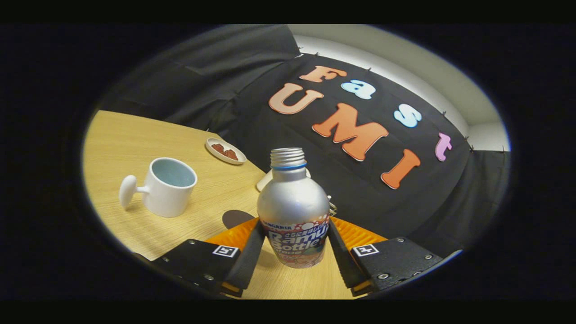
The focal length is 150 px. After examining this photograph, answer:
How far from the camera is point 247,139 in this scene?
32.37 inches

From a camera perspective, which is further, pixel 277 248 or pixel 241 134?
pixel 241 134

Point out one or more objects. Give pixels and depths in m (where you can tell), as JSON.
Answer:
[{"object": "cup", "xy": [168, 186], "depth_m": 0.113}, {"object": "bottle", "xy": [293, 211], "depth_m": 0.101}, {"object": "dark round coaster", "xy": [236, 218], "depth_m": 0.286}, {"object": "small dish", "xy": [226, 150], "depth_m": 0.555}, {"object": "table", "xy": [135, 148]}]

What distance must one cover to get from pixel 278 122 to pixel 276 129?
0.049 meters

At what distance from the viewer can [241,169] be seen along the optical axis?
1.831 feet

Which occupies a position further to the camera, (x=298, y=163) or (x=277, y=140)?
(x=277, y=140)

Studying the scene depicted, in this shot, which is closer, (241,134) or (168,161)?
(168,161)

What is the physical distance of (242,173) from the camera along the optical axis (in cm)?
52.8

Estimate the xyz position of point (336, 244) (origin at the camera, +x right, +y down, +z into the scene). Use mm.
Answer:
(34, 69, 97)

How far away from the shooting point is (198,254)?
0.059 meters

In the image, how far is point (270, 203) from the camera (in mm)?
108

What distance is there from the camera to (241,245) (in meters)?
0.088

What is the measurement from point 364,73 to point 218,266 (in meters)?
1.054

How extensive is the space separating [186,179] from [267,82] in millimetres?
839

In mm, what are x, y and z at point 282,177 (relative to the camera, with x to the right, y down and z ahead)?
(-8, 8, 110)

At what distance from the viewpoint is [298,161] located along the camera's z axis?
0.359 feet

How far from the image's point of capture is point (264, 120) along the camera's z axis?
2.602 feet

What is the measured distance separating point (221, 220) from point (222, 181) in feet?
0.544
